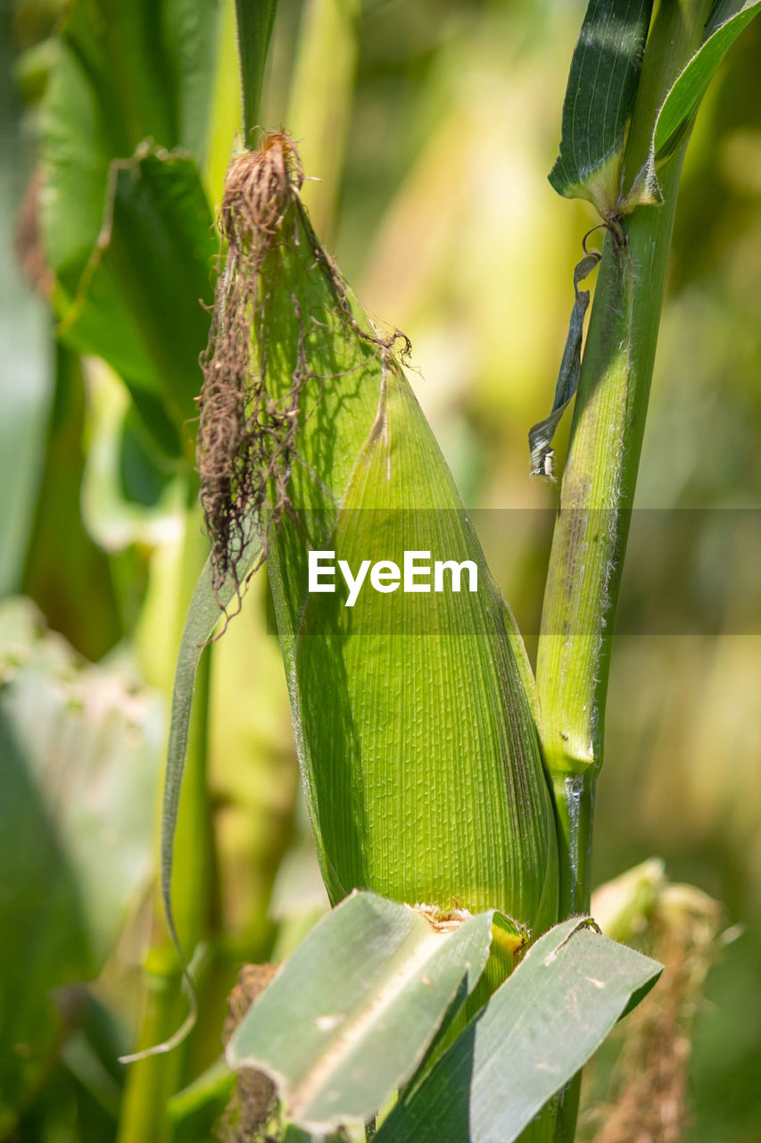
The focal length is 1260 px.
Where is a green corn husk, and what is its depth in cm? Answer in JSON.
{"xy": [382, 655], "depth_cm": 36.1}
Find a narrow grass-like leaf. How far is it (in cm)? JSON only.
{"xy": [177, 736], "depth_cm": 35.5}
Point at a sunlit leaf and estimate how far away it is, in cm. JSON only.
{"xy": [358, 1007], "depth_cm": 31.9}
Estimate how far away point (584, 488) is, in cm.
37.4
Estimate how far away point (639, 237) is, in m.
0.37
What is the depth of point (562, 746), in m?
0.38
